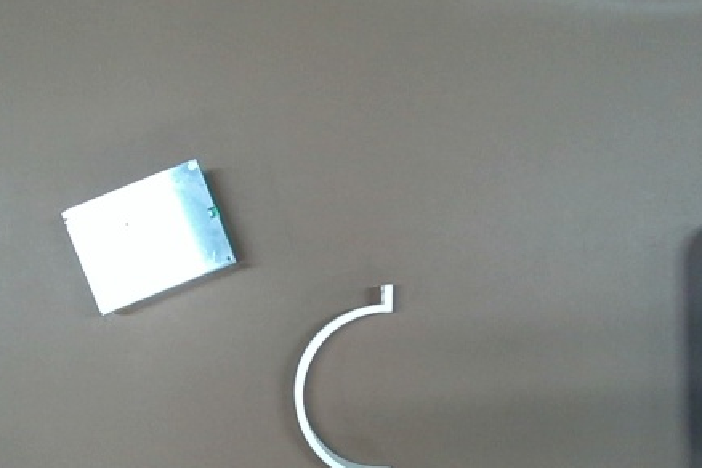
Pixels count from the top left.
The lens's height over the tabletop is 0.590 m.
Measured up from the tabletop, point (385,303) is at 0.024 m.
